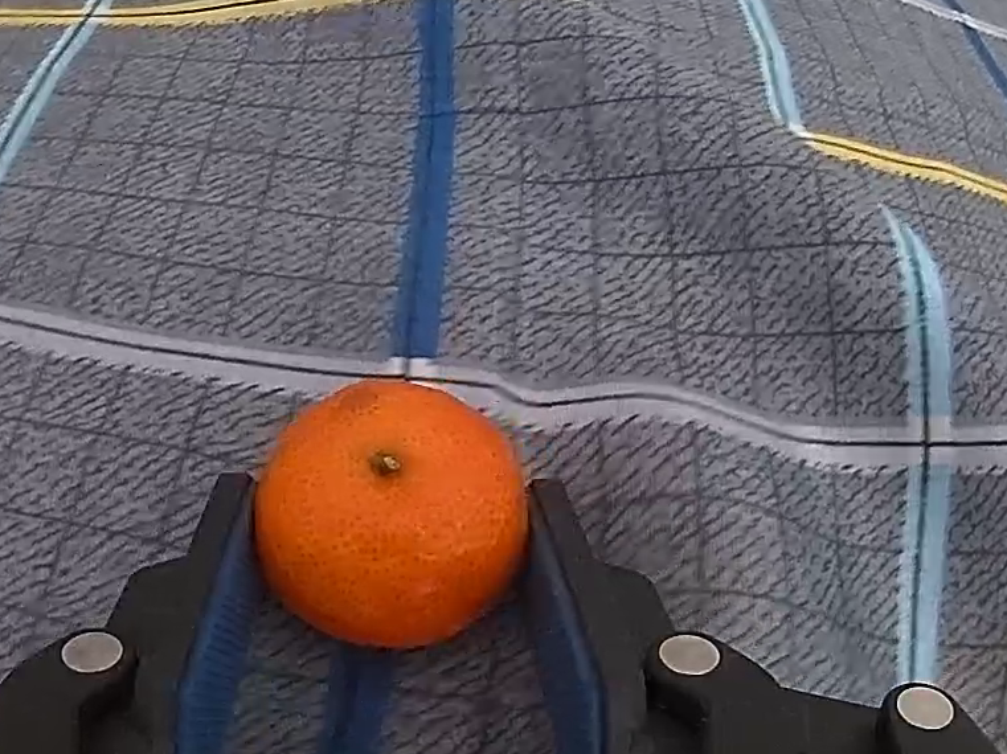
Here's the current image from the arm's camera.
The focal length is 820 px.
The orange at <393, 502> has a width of 4 cm.
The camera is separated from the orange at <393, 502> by 10 cm.
